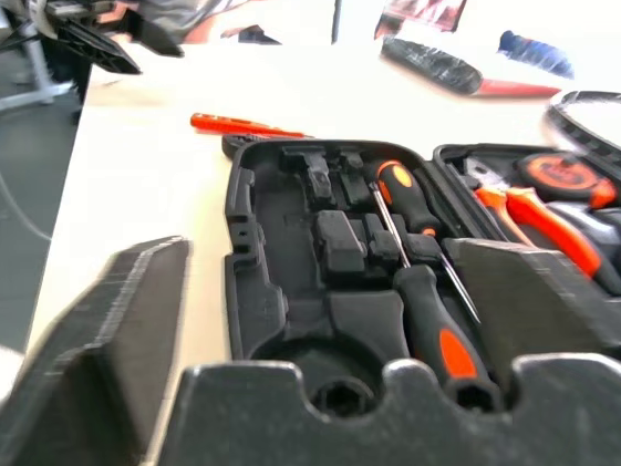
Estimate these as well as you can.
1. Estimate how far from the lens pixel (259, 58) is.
Its depth is about 65.3 cm.
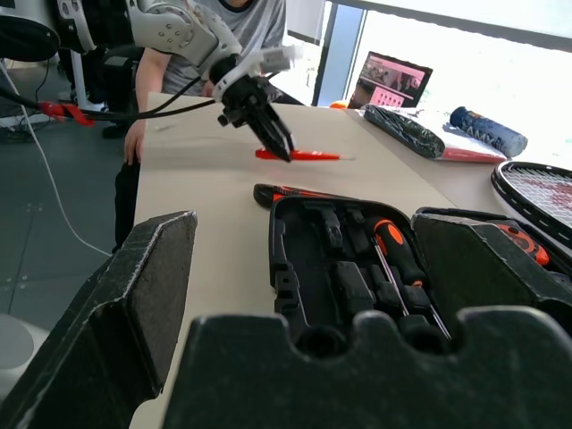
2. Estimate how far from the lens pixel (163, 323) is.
Its depth is about 7.0 cm.
